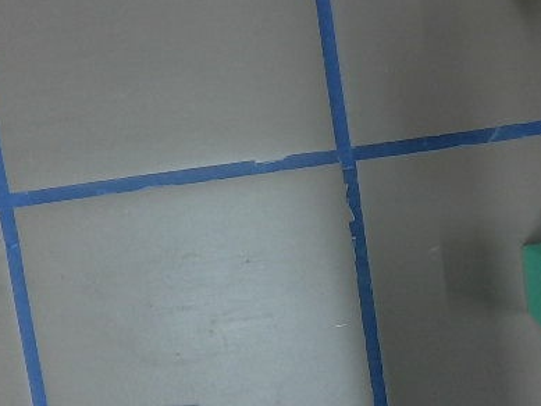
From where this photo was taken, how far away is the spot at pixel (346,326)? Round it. 45 cm
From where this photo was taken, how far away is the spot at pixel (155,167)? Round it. 46 cm
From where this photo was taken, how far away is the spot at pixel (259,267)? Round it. 46 cm
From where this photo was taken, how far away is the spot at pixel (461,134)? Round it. 43 cm
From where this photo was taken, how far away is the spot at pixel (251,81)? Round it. 44 cm
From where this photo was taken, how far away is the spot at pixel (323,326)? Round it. 46 cm
